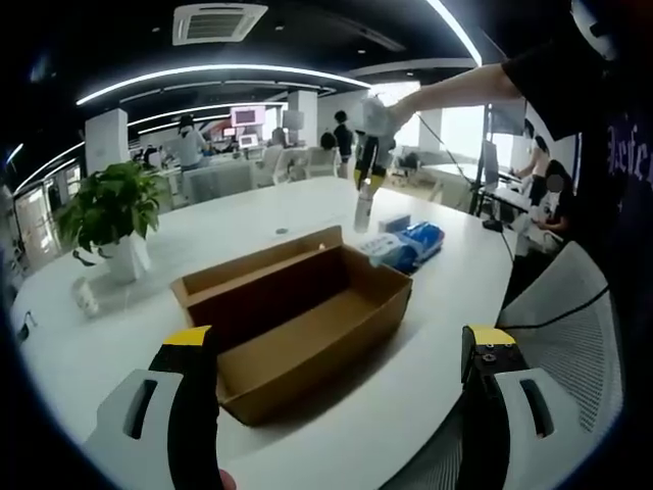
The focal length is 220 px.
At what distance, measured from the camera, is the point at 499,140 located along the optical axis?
332.7cm

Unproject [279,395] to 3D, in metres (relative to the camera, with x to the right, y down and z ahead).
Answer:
(-0.059, 0.165, 0.175)

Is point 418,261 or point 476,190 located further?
point 476,190

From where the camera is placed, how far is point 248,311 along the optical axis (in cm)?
29.4

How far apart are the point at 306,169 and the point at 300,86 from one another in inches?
164.97

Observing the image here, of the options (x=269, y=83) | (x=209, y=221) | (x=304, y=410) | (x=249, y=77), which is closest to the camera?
(x=304, y=410)

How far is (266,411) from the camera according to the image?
0.173m

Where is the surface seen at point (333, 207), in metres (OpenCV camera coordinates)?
(-0.011, -0.113, 0.844)

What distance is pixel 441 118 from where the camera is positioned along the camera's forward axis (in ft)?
13.719

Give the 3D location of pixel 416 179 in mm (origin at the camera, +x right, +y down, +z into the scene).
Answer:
(1783, -1267, 4437)

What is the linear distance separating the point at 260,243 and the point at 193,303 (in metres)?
0.349

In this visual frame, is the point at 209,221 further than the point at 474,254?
Yes

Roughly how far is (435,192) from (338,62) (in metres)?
4.198

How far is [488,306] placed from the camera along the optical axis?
1.134ft

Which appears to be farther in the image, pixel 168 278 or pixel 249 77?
pixel 249 77

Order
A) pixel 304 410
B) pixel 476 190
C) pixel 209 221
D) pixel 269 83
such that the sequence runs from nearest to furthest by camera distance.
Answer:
pixel 304 410, pixel 209 221, pixel 476 190, pixel 269 83

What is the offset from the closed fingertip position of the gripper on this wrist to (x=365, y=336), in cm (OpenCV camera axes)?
(4.0, 7.5, 12.6)

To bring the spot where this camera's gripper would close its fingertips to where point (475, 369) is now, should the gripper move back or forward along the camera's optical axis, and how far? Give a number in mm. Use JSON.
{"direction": "back", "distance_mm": 63}

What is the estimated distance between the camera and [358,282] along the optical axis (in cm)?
39.1

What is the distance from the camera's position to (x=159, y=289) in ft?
1.196

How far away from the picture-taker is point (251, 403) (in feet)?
0.493

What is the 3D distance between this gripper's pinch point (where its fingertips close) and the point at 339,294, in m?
0.281

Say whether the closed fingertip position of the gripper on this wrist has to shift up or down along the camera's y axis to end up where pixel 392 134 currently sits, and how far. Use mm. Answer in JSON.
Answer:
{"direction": "up", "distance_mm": 253}

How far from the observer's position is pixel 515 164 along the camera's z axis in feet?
10.604

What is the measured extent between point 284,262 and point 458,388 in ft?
1.303

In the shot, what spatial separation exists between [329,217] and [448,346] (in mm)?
565

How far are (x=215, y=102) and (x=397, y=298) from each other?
23.303ft
